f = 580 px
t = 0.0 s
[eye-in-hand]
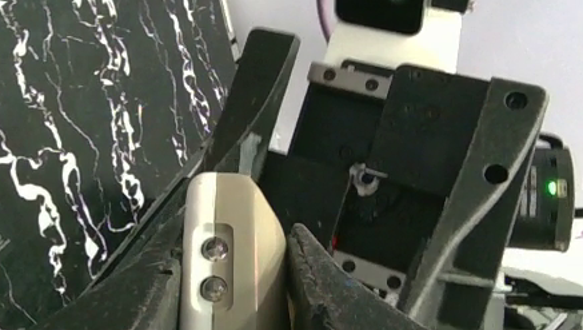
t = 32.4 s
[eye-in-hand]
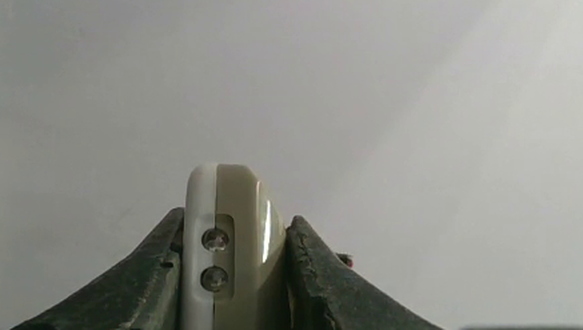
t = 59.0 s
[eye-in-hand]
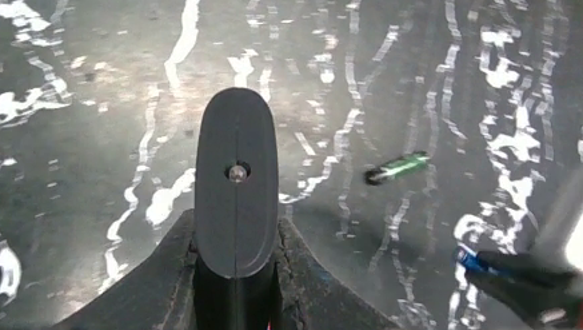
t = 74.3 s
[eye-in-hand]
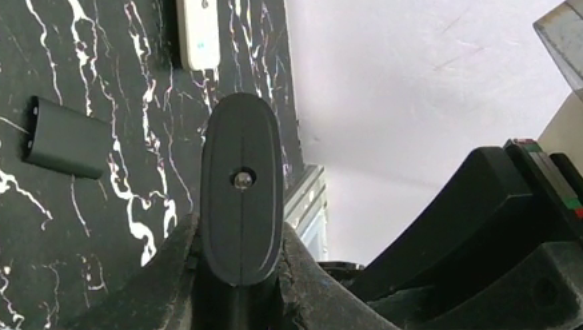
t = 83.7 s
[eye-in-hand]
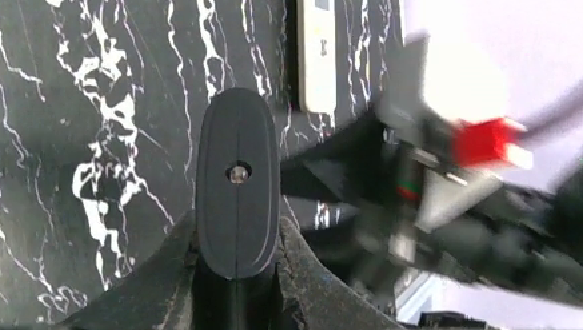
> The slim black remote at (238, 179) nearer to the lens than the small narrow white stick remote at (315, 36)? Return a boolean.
true
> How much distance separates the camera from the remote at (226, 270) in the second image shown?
Along the camera's viewing axis, the remote at (226, 270) in the second image shown is 111 mm out.
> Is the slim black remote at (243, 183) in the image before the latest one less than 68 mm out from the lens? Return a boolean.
false
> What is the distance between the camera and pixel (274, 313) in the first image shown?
By my estimate, pixel (274, 313) in the first image shown is 111 mm from the camera.
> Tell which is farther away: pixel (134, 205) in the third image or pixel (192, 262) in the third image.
Measured from the camera, the farther of pixel (134, 205) in the third image and pixel (192, 262) in the third image is pixel (134, 205) in the third image.
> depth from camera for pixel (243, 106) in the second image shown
The distance from the camera to pixel (243, 106) in the second image shown comes out to 763 mm.
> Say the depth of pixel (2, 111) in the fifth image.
Pixel (2, 111) in the fifth image lies at roughly 289 mm from the camera.
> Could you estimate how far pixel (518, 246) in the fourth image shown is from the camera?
The scene depth at pixel (518, 246) in the fourth image shown is 188 mm.
